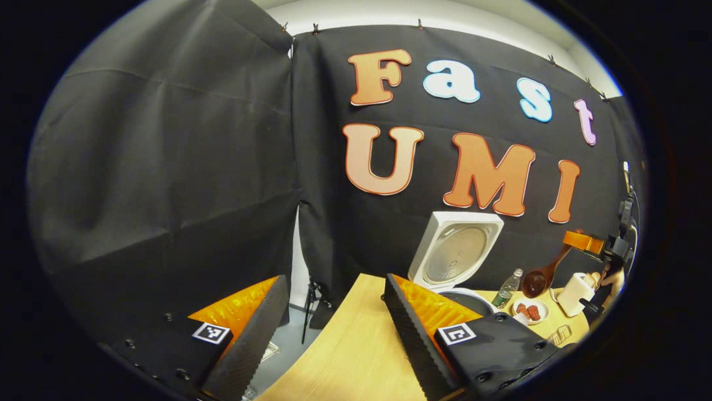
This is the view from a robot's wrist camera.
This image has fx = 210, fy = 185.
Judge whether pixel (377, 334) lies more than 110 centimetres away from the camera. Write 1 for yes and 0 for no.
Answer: 0
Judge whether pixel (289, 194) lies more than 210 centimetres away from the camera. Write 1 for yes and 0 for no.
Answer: 0
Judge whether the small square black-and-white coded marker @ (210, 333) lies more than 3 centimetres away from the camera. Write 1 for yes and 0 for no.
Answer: 1
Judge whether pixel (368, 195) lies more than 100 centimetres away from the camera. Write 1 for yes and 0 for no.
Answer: 0
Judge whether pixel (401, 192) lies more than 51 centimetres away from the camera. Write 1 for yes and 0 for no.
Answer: 1
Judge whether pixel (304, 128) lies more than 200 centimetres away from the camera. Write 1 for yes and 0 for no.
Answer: 0
